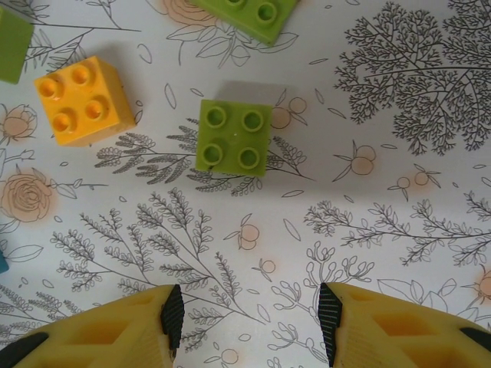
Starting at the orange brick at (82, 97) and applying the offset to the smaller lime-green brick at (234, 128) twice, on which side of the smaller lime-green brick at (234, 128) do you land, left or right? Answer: right
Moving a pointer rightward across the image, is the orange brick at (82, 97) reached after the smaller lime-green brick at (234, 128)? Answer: no
